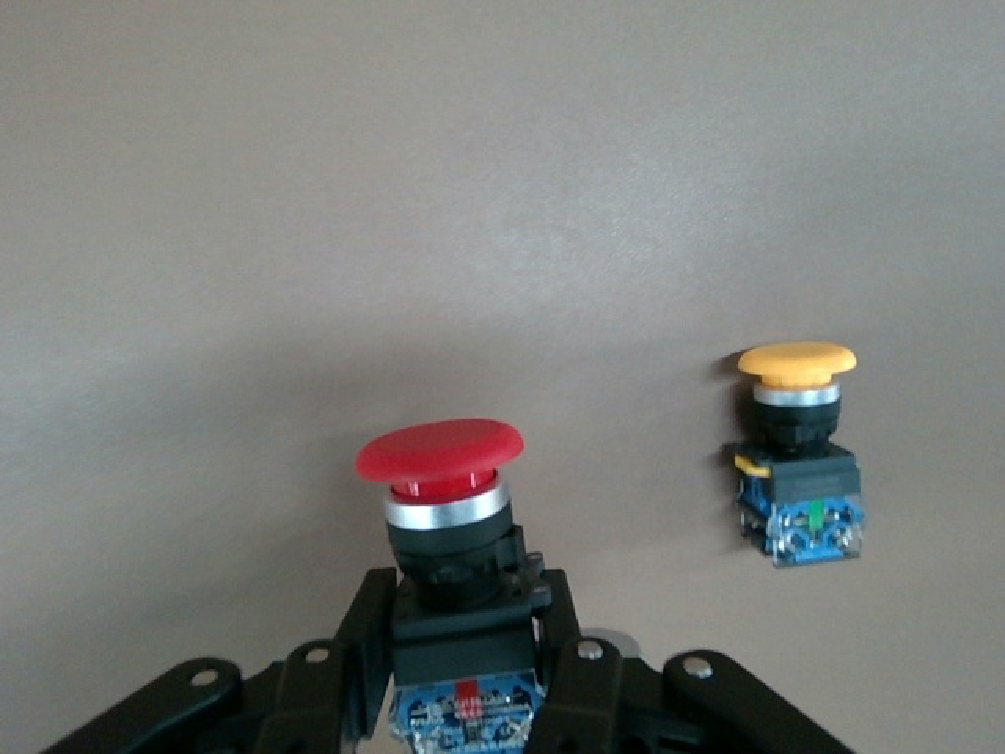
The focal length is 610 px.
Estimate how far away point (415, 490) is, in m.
0.131
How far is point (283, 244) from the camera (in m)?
0.220
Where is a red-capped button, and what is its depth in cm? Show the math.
Pixel: (437, 462)
Edge pixels: (359, 475), (522, 448)
Span in pixels = √((522 - 359)² + (475 - 448)²) = 165 px
Real span ≈ 3.7 cm
Distance = focal length × real span / span in pixels = 610 × 3.7 / 165 = 13.7 cm
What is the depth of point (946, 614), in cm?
25.7
